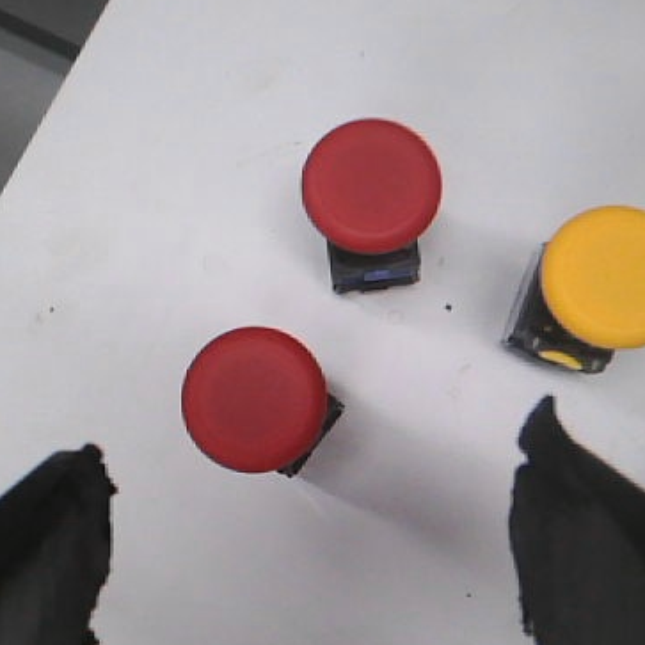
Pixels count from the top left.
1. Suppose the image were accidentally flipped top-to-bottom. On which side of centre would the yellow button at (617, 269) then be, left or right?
right
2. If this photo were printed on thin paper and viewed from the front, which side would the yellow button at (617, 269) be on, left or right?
right
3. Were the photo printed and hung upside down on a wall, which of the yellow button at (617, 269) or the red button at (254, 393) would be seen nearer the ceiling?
the red button
